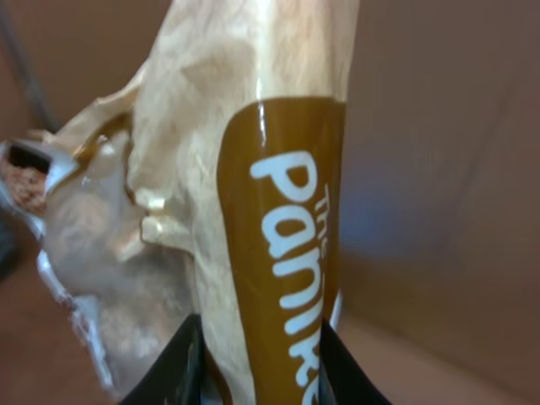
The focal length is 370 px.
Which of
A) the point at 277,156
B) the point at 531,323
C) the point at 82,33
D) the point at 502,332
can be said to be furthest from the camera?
the point at 82,33

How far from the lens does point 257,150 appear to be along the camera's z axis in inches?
2.41

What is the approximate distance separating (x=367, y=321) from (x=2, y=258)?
0.568 meters

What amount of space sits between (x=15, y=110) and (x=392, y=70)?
86.8 cm

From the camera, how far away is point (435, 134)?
319 mm

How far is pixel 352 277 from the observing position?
1.616 ft

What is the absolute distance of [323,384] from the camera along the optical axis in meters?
0.065

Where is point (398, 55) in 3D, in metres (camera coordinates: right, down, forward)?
(0.105, -0.120, 0.299)

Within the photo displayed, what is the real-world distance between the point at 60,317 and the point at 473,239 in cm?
55.3

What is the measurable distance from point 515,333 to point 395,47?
1.067ft

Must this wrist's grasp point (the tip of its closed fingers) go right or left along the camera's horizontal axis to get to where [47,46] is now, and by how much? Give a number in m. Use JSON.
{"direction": "left", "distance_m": 0.392}

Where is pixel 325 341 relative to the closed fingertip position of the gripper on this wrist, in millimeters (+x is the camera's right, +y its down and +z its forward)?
(14, -6, -19)

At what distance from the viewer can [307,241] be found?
0.065 meters

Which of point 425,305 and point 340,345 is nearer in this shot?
point 340,345

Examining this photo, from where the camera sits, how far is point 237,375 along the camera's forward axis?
72mm

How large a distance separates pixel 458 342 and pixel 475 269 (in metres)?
0.130

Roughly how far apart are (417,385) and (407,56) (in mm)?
385

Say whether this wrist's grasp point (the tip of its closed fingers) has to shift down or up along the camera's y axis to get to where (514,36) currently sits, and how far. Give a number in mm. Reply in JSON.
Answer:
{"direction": "up", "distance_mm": 148}

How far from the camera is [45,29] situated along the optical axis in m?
0.604

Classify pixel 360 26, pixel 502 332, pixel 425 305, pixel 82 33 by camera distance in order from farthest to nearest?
pixel 82 33 → pixel 425 305 → pixel 502 332 → pixel 360 26

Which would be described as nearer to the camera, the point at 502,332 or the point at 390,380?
the point at 502,332

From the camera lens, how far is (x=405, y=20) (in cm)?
28.1

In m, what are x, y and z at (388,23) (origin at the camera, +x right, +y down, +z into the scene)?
(0.094, -0.142, 0.289)

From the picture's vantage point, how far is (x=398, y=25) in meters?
0.286

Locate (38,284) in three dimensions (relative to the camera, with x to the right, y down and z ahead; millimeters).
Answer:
(-372, 131, 575)

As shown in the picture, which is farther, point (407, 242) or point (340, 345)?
point (407, 242)

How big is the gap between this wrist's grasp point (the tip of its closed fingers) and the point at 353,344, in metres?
0.445
